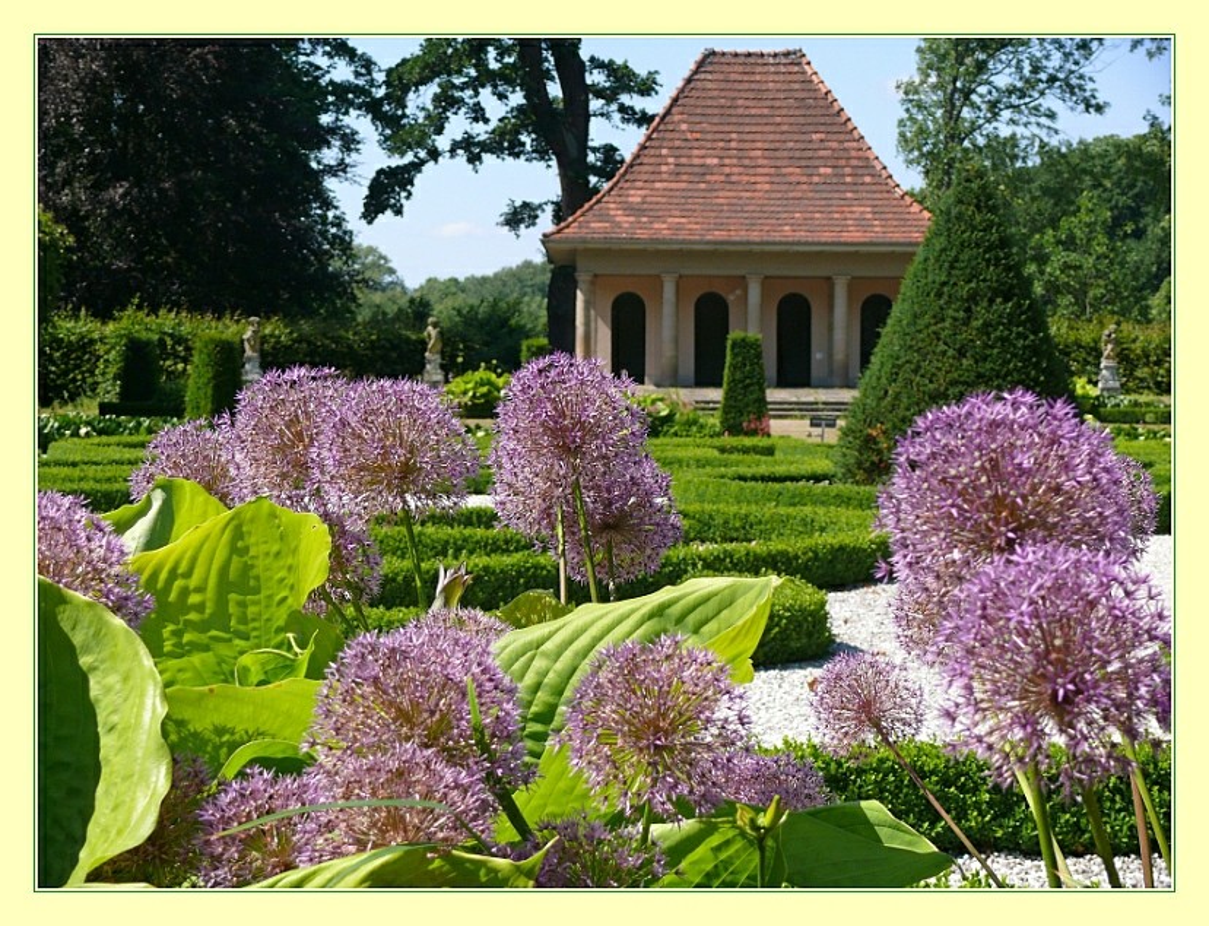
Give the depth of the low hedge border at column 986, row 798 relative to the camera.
~3.69 meters.
